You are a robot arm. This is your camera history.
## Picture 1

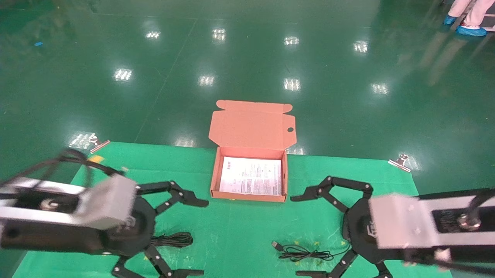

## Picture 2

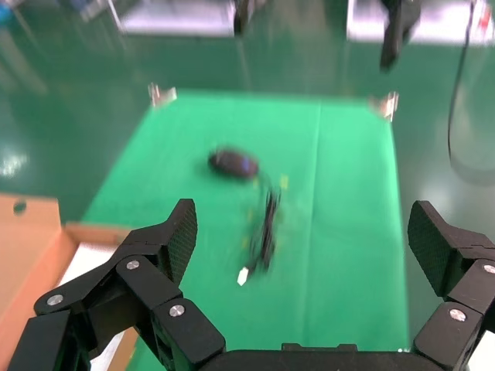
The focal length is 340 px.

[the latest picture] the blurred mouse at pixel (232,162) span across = 2.0 inches.
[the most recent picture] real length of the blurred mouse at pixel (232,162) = 3.8 inches.
